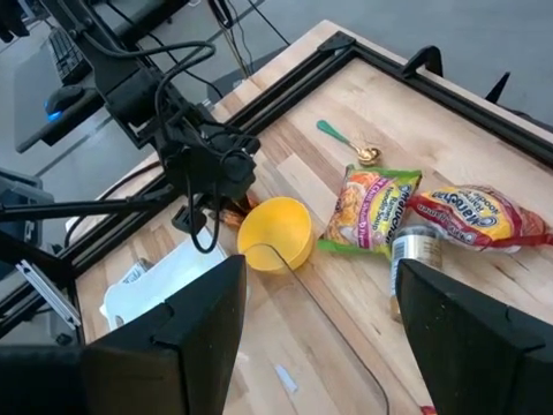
Question: If I'm looking through this camera, how far away is the wooden worktop @ (461, 150)? Measure in centimeters. Roughly is fine. Say it as you would aloud.
Answer: fifty-five centimetres

Question: Is the point at (252, 93) more than 50 centimetres from where the picture was taken? (Y/N)
Answer: Y

Question: Depth estimate for the point at (45, 133), please. Measure in centimeters. Roughly is fine. Say it as you would aloud.
Answer: one hundred five centimetres

Question: How far does the point at (456, 66) lie from the point of view of this shot? Measure in centimeters. Roughly is fine. Say it as you would aloud.
Answer: one hundred seventy-seven centimetres

